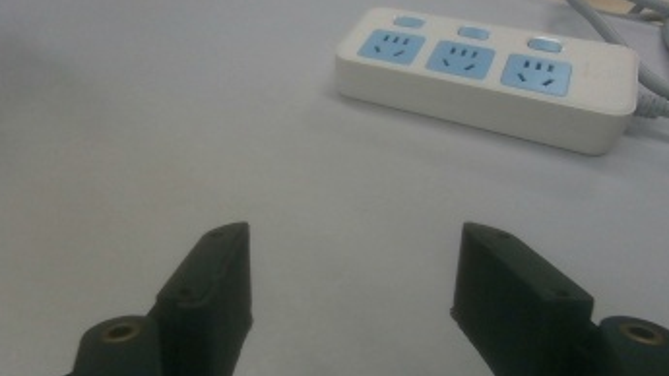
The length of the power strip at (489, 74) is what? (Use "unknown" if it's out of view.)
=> around 16.2 centimeters
